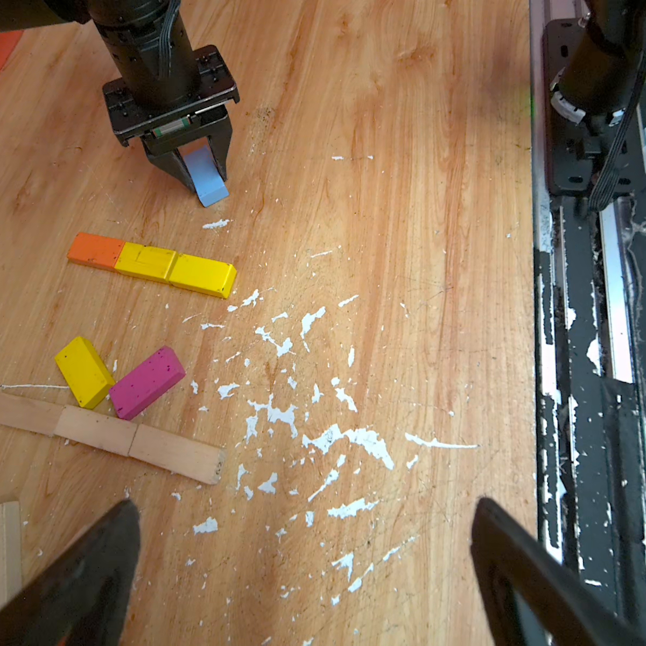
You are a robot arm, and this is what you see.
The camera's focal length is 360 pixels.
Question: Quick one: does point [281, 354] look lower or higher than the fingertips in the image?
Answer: Higher.

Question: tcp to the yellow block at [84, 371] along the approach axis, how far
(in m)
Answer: 0.206 meters.

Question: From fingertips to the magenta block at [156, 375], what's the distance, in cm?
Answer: 25.0 centimeters.

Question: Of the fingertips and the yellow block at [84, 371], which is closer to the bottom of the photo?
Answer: The fingertips.

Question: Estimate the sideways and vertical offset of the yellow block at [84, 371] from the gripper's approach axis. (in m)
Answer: 0.198 meters left; 0.103 meters down.

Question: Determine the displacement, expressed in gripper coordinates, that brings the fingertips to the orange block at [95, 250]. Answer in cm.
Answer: 21.5 centimeters left; 2.6 centimeters down; 29.7 centimeters forward.

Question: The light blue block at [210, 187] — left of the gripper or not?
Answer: Yes.

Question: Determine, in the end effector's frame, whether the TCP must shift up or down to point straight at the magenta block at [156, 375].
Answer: Down.

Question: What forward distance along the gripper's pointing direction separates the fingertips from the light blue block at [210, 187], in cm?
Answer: 32.1 centimeters.

